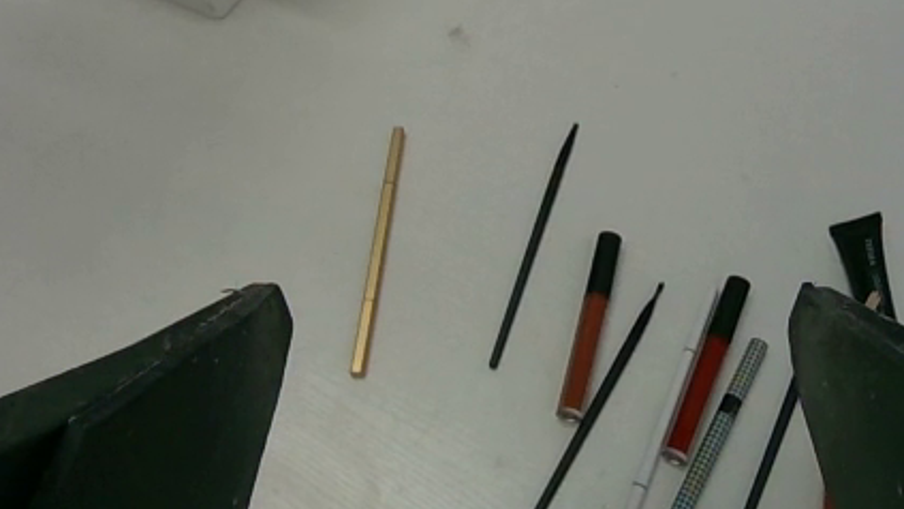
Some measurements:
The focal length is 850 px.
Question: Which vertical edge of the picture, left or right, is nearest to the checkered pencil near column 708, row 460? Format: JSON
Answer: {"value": "right"}

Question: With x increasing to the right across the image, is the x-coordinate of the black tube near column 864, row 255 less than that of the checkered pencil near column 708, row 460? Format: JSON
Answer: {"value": "no"}

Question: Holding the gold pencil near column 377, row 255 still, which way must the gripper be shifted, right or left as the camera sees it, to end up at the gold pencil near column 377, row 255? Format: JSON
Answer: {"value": "left"}

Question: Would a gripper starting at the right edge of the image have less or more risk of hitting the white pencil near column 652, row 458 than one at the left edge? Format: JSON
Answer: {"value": "more"}

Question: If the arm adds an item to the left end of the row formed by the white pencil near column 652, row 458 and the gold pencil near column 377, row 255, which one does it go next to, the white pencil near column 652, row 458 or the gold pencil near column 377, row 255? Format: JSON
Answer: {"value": "the gold pencil"}

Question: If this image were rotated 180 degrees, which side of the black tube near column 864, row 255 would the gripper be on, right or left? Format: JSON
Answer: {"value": "right"}

